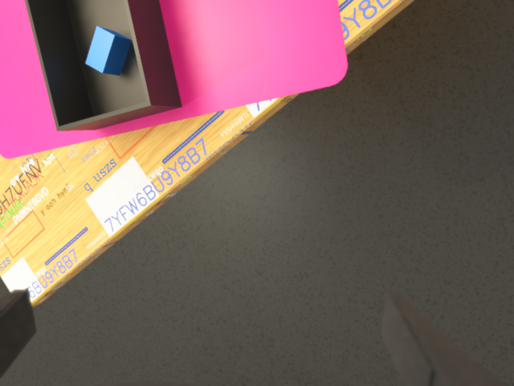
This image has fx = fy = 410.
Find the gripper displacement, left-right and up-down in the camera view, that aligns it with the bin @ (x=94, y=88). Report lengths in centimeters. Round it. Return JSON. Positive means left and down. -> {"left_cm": 15, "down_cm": -3}
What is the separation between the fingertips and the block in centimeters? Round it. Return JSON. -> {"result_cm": 34}
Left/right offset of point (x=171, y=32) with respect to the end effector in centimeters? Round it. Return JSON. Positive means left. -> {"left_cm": 6}
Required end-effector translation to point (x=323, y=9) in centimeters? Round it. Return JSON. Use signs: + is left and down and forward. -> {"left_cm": -7, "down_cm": -9, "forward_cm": 27}
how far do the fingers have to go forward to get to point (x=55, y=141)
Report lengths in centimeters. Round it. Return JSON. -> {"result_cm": 36}
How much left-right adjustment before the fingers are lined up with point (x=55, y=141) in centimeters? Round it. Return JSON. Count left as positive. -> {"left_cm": 21}
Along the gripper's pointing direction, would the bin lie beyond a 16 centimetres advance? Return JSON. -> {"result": true}
